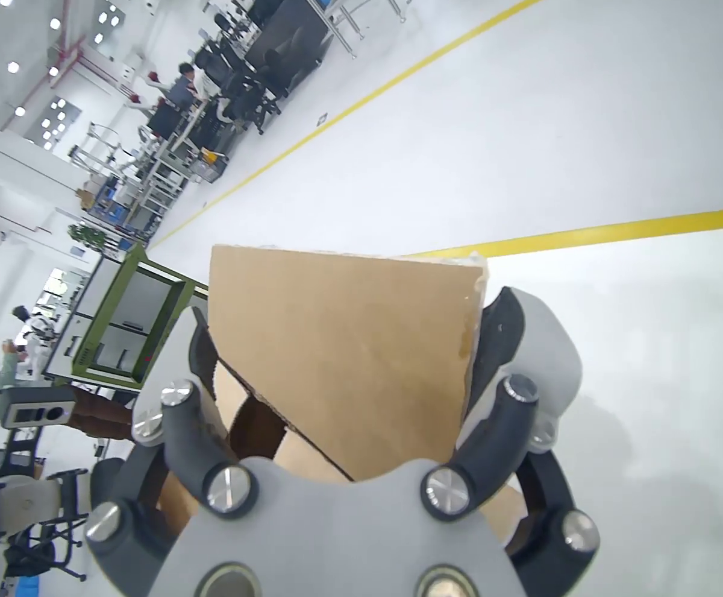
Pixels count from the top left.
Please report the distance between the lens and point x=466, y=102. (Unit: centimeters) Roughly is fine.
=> 140
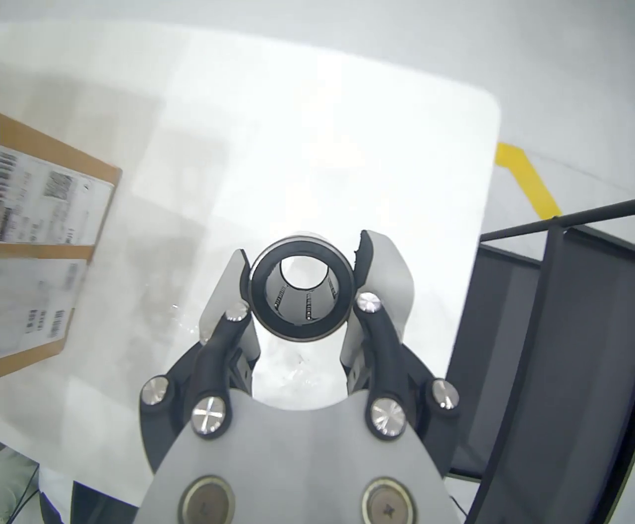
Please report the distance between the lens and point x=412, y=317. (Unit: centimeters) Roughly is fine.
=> 26
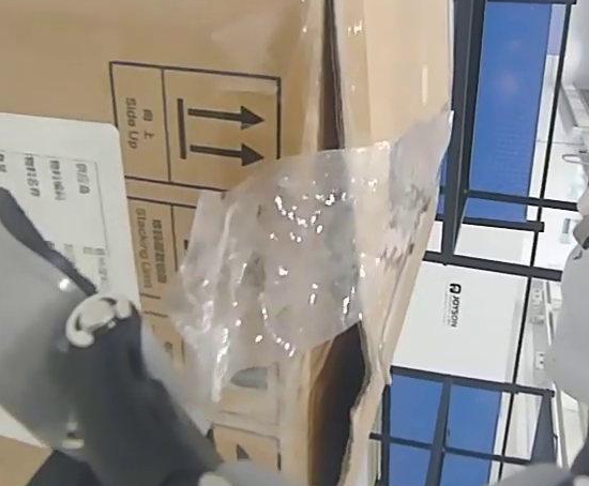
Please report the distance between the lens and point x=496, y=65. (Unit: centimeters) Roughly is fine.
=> 280
